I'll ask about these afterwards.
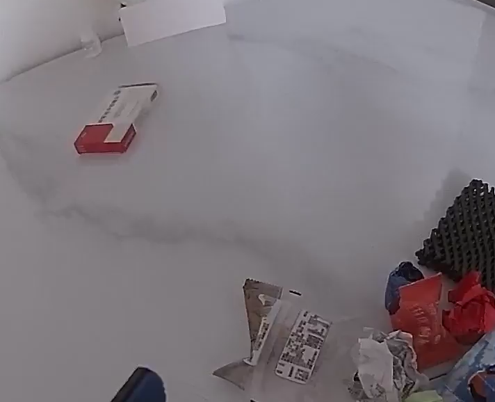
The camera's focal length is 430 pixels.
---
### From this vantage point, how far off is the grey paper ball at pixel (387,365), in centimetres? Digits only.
25.6

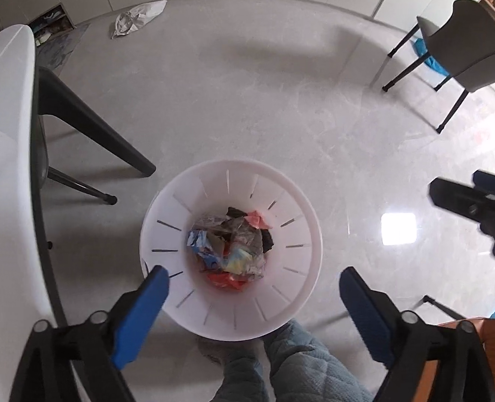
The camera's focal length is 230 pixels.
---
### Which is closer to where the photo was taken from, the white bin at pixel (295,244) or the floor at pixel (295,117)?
white bin

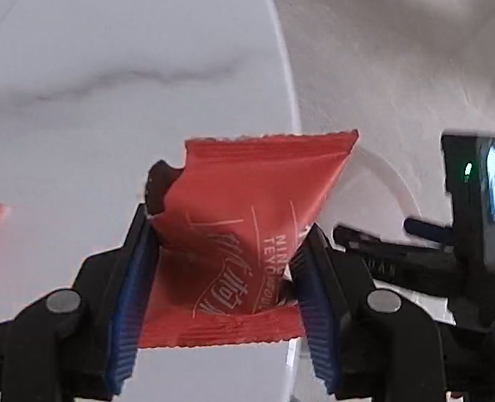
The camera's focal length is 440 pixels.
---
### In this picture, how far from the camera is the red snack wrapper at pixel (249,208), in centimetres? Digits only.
9.3

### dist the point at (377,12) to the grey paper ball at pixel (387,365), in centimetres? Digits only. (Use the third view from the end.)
67.2

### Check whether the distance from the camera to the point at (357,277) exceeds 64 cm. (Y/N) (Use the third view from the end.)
N

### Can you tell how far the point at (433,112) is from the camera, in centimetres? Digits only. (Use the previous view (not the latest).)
104.3

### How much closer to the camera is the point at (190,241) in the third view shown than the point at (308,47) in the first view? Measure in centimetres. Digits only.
55.0

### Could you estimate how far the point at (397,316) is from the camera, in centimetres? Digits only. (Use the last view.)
7.9

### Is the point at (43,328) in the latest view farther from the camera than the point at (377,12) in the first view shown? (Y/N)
N

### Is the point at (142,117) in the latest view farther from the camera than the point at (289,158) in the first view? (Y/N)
N

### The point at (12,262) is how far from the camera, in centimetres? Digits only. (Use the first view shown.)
45.5

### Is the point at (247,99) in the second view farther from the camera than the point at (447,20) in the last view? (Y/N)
N

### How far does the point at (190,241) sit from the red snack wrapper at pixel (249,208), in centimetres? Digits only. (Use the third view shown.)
1.7

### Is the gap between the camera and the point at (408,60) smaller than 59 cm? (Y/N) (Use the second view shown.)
N

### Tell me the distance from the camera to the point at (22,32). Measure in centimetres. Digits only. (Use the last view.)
23.2

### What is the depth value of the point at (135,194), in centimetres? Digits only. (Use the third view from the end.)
48.4

